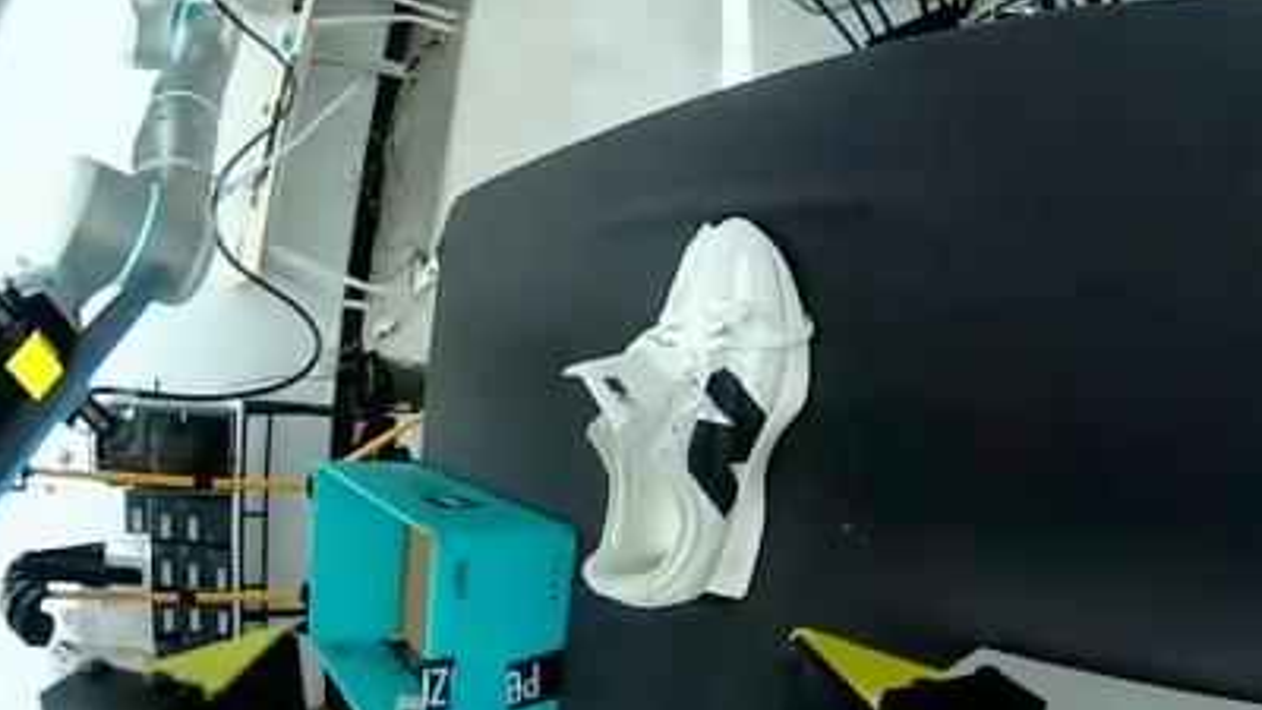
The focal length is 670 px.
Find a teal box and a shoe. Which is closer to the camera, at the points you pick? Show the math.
Teal box: pixel (440, 582), depth: about 56.9 cm
Shoe: pixel (698, 399), depth: about 42.8 cm
Comparison: 42.8 < 56.9
Closer to the camera: shoe
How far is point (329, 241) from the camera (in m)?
3.397
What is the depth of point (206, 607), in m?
2.686
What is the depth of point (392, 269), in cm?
322.5
